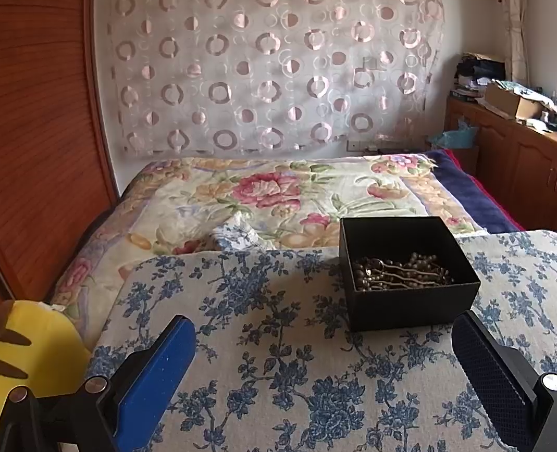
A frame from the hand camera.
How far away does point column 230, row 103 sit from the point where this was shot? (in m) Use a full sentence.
From the lens, point column 230, row 103 is about 2.00 metres away.

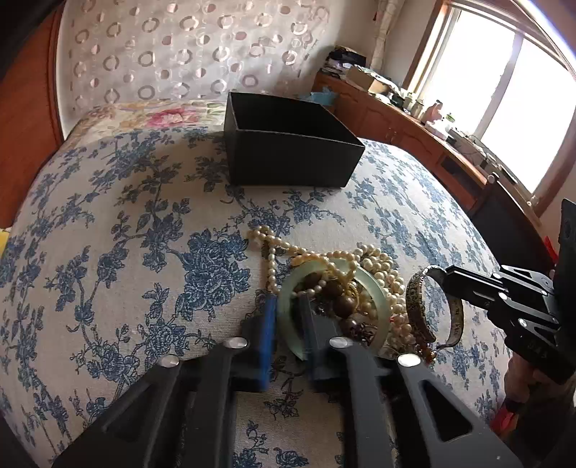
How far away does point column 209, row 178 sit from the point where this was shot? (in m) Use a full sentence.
From the lens, point column 209, row 178 is about 0.20 metres away.

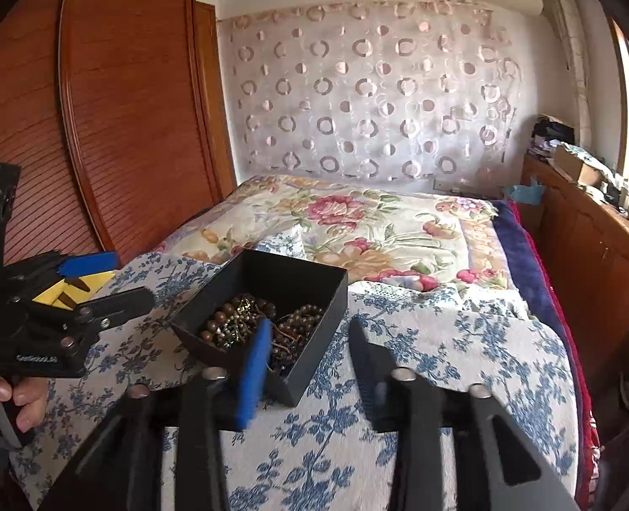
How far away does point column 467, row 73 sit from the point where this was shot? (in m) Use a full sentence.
From the lens, point column 467, row 73 is about 1.25 metres away.

